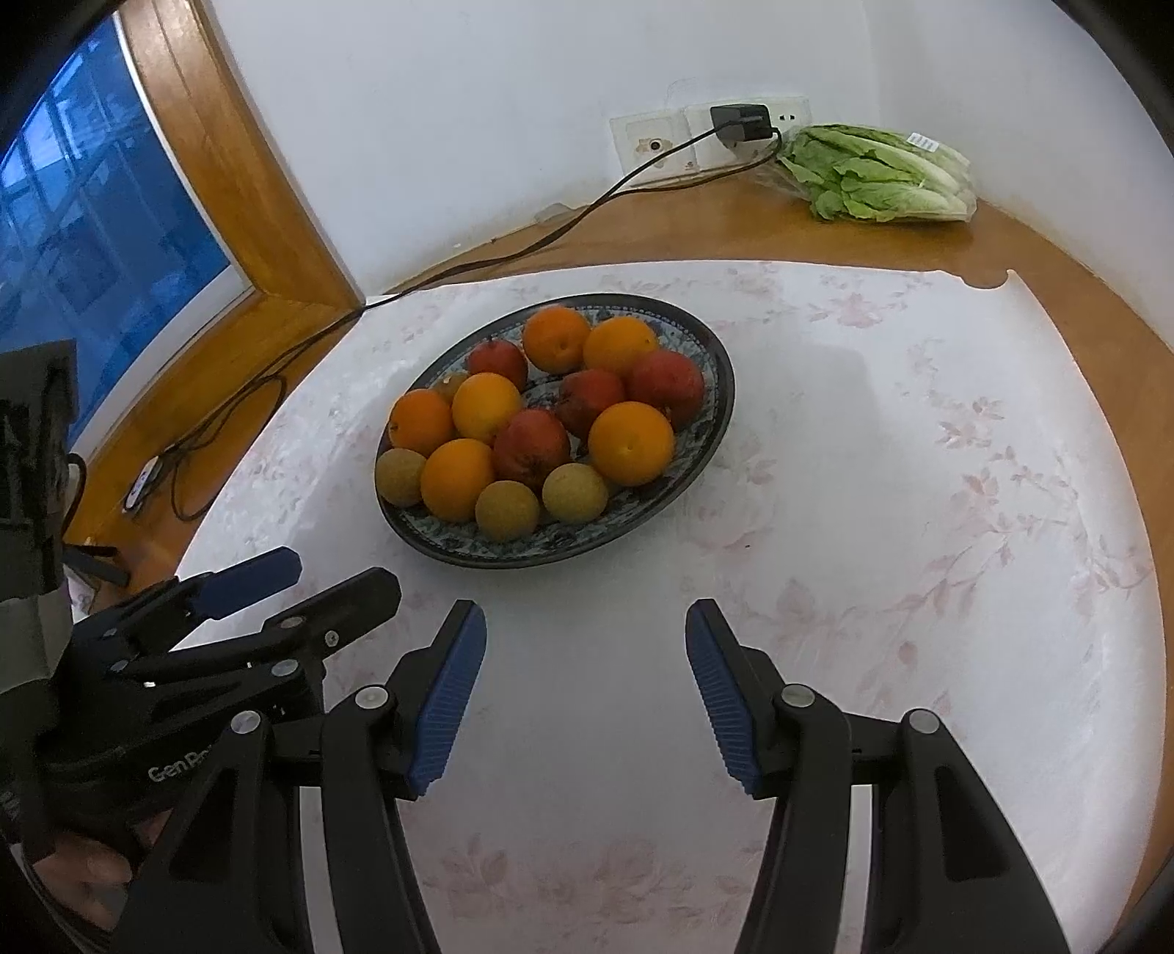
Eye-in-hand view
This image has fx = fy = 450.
Which fits the blank to make this true, farther from or closer to: 'the pale fruit @ [572, 492] is ___ the camera than the bagged lettuce'? closer to
Sliding the bagged lettuce away from the pale fruit @ [572, 492]? Push it left or right, as the camera sees it? right
If the arm picks up the bagged lettuce and sets it down on the pale fruit @ [572, 492], is its sideways motion in the image leftward? yes
To bring the camera into contact with one of the pale fruit @ [572, 492] or the black plug, which needs less travel? the pale fruit
